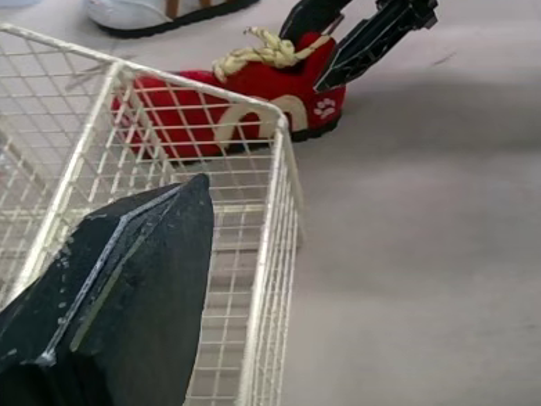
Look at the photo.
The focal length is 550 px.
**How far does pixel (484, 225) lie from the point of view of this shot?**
30.5 cm

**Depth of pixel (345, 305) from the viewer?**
29.3 cm

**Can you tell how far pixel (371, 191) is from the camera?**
33.3 cm

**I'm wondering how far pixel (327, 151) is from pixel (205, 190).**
26.7 cm

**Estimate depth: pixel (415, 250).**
30.4 cm

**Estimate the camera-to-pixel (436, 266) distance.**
29.6 cm

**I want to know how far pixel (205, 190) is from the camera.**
9.7 cm

